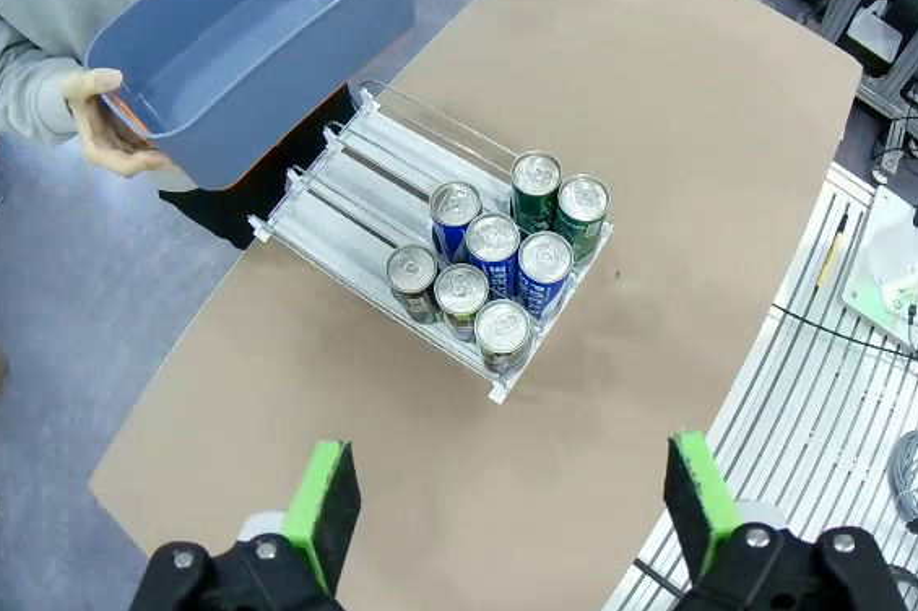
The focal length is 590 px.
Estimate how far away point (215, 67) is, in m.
0.526
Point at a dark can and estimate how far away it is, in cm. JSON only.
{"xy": [494, 238], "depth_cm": 55.3}
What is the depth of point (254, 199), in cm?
88.0
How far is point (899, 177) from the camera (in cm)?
177.1
